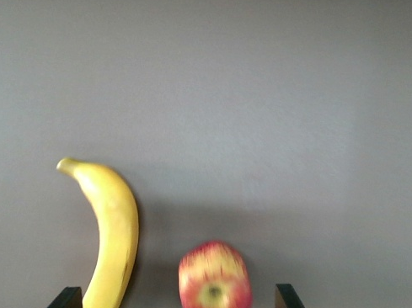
Do I correct left or right to get aligned with the banana @ 111,242?
=> Left
How far ahead of the fingertips is the apple @ 215,285, measured along the gripper's pointing direction?
=> Approx. 117 millimeters
Along the line the hand is pointing, how far ahead of the fingertips does the banana @ 111,242 lie?
=> Approx. 137 millimeters
The apple @ 215,285 — left of the gripper or not?
=> No
